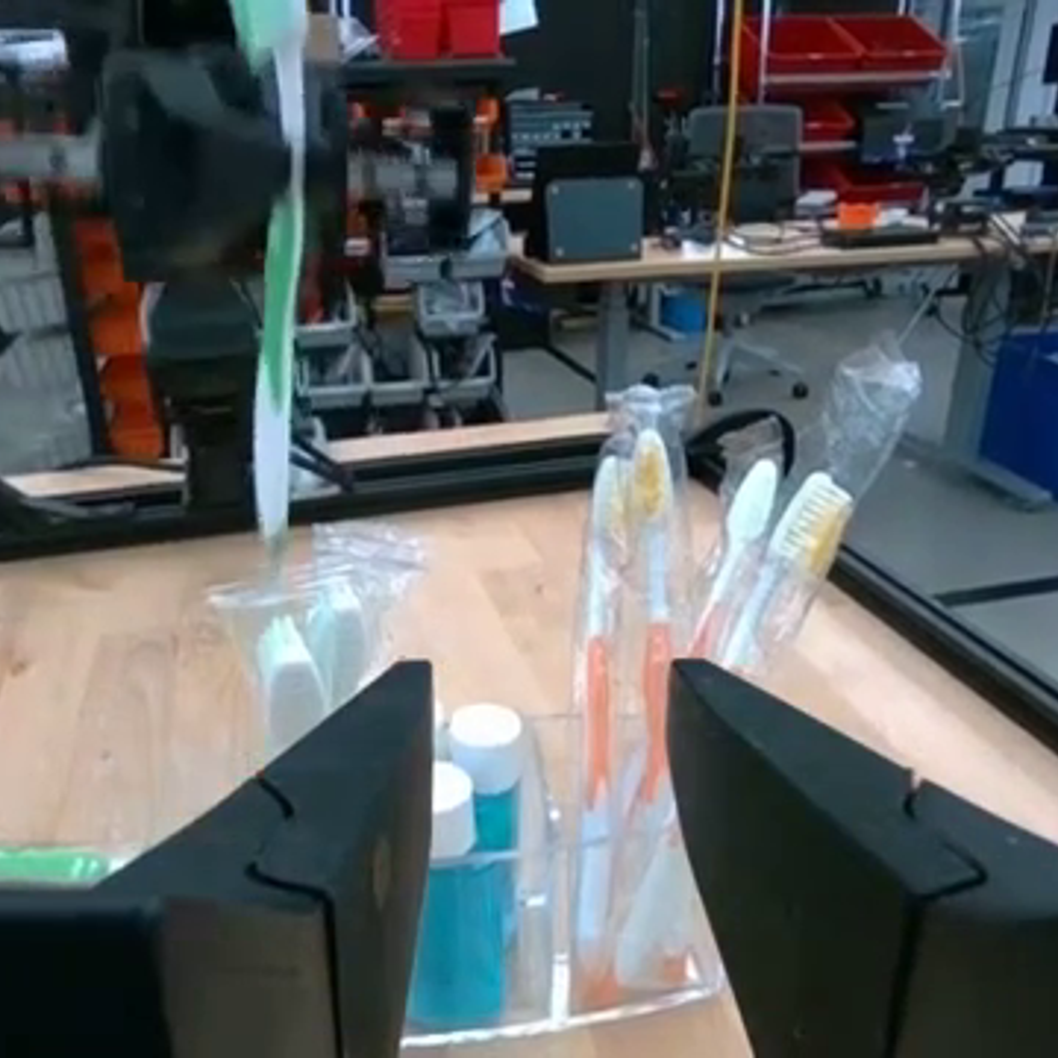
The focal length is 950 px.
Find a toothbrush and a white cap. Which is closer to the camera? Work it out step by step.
Toothbrush: pixel (606, 498), depth ≈ 34.2 cm
White cap: pixel (483, 730), depth ≈ 30.4 cm
Depths: 30.4 < 34.2
Closer to the camera: white cap
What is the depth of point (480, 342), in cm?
246.4
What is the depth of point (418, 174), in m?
0.34
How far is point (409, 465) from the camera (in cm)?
75.9
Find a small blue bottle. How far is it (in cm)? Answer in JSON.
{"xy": [456, 997], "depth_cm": 30.3}
